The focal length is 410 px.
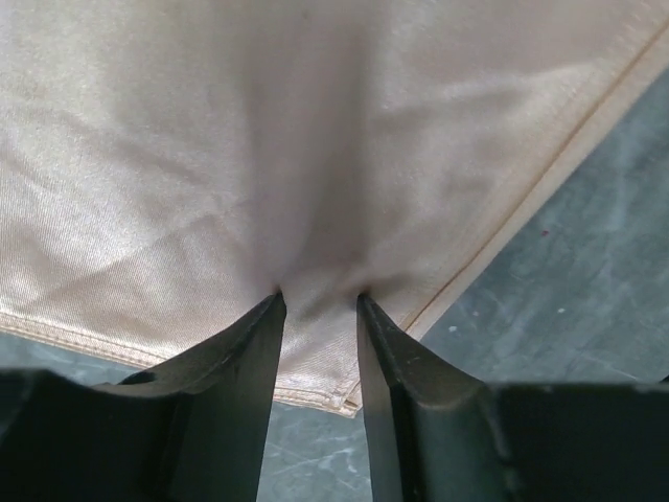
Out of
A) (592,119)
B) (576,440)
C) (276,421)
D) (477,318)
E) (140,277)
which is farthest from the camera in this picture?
(276,421)

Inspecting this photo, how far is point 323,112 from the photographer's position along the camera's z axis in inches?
4.50

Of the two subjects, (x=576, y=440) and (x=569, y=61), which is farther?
(x=569, y=61)

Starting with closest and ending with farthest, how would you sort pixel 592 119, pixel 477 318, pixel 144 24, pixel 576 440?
pixel 576 440 → pixel 144 24 → pixel 592 119 → pixel 477 318

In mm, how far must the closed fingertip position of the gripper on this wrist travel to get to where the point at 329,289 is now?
7

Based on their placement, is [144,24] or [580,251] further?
[580,251]

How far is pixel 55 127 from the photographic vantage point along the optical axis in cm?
11.2

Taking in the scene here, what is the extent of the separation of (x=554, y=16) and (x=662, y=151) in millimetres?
60

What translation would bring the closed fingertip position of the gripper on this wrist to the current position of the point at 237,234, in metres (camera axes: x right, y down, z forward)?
(-0.025, -0.024, -0.015)

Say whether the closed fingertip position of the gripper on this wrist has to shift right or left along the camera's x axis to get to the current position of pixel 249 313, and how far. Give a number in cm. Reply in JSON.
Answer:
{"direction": "left", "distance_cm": 1.8}

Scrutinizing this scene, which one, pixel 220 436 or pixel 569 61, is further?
pixel 569 61

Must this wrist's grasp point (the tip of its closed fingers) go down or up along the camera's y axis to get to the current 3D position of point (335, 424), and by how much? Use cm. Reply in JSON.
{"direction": "down", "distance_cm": 6.5}

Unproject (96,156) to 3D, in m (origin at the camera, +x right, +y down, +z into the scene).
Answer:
(-0.068, -0.028, 0.117)

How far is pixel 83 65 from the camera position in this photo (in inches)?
4.09

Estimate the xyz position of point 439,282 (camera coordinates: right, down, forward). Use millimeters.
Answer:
(39, 11, 152)

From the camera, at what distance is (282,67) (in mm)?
107

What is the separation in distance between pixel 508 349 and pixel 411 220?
8.2cm

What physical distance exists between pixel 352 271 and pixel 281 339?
0.120ft

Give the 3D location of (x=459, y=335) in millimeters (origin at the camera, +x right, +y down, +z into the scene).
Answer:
(52, 34, 168)

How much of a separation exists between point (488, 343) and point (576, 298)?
0.039 m

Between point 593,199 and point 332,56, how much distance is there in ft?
0.320

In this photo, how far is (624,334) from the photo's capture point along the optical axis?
6.88 inches

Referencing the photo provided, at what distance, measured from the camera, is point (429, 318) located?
6.36 inches

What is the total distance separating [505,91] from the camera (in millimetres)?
114

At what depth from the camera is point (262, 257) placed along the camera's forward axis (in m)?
0.140

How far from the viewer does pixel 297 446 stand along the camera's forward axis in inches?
8.12

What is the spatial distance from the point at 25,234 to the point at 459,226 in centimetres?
14.2
